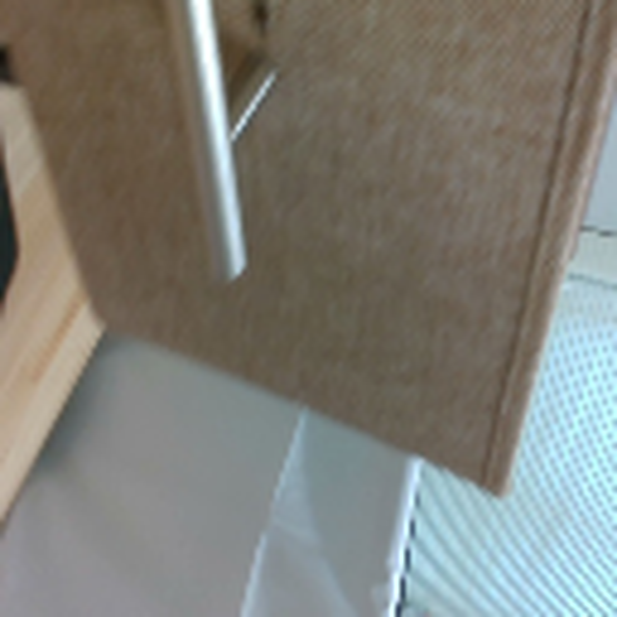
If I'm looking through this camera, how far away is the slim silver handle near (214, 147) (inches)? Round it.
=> ~7 inches
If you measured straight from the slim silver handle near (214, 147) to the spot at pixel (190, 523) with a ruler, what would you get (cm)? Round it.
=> ~45 centimetres
